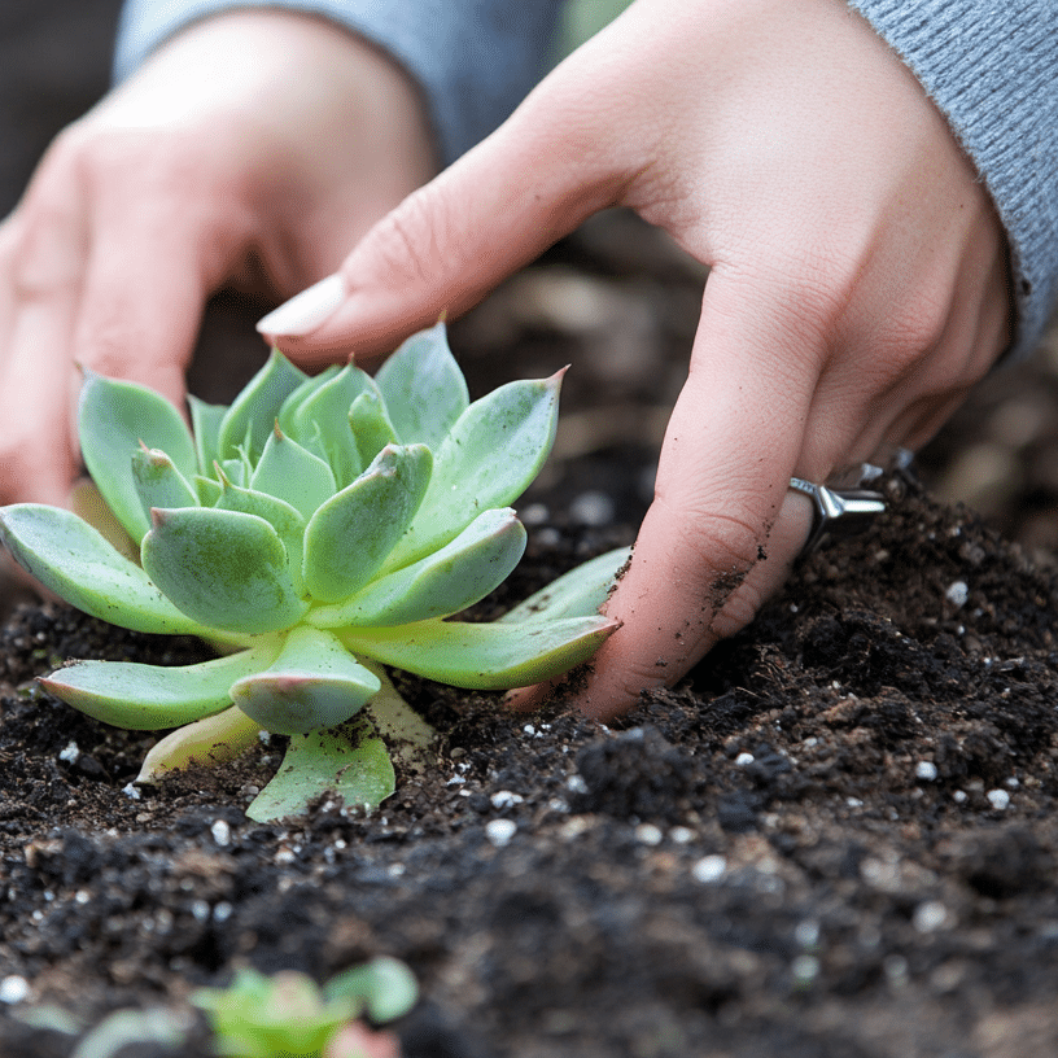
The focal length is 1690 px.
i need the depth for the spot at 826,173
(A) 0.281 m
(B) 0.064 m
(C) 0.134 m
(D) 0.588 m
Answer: (A) 0.281 m
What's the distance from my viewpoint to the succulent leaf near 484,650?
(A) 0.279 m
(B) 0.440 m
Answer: (A) 0.279 m
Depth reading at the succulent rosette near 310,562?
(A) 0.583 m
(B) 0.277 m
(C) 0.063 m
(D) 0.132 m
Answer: (B) 0.277 m
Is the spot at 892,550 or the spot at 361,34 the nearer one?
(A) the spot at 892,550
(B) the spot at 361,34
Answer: (A) the spot at 892,550
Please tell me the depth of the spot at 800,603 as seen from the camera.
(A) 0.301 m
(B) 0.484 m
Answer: (A) 0.301 m
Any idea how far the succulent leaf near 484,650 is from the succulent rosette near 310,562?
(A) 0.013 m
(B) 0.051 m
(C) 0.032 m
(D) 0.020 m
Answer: (C) 0.032 m
